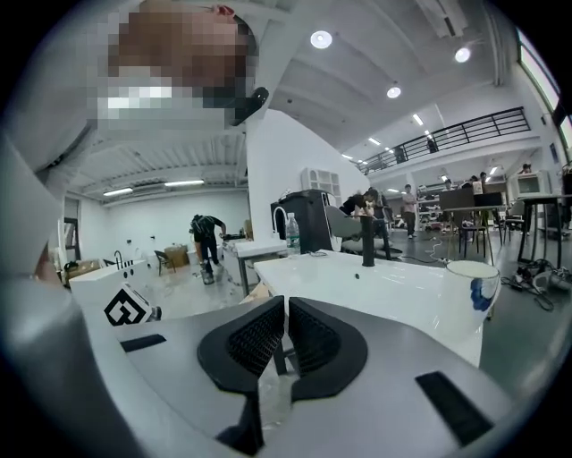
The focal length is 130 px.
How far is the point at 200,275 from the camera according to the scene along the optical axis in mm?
2694

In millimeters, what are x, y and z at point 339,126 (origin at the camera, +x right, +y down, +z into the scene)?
(2507, -5041, 5356)

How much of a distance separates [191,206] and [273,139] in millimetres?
3415

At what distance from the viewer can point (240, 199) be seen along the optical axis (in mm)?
4499

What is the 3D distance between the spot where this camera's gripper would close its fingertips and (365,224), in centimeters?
41.9

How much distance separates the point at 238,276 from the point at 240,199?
131.80 inches

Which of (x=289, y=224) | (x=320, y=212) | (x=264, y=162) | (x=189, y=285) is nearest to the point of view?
(x=289, y=224)

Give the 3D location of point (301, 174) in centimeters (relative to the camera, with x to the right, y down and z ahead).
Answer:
(31.0, -121.7, 281.7)

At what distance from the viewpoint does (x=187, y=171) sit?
114.89 inches

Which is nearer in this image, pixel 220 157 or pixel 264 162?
pixel 264 162

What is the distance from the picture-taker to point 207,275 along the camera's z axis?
7.410 ft

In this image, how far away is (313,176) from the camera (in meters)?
2.732

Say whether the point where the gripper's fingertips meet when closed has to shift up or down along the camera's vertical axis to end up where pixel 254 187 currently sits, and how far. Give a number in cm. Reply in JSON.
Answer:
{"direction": "up", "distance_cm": 64.2}

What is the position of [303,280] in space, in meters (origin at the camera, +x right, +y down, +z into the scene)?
(0.049, 0.154, 0.400)

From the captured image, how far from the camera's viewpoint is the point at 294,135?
2.774 m

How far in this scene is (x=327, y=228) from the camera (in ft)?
5.071

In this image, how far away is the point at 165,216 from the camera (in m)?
3.600

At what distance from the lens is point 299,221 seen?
1.530 meters

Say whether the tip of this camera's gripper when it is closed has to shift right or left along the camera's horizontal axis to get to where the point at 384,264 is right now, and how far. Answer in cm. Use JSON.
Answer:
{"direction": "right", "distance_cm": 34.4}

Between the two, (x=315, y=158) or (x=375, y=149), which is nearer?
(x=315, y=158)

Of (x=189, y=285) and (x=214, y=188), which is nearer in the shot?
(x=189, y=285)

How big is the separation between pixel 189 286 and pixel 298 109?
6644 mm

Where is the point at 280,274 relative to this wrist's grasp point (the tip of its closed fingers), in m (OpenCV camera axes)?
(-0.019, 0.103, 0.359)

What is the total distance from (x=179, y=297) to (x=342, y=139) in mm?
8356

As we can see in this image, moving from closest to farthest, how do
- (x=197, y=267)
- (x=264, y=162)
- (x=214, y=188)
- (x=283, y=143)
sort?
(x=264, y=162)
(x=283, y=143)
(x=197, y=267)
(x=214, y=188)

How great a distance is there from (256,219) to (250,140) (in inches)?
46.41

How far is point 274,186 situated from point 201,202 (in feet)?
9.987
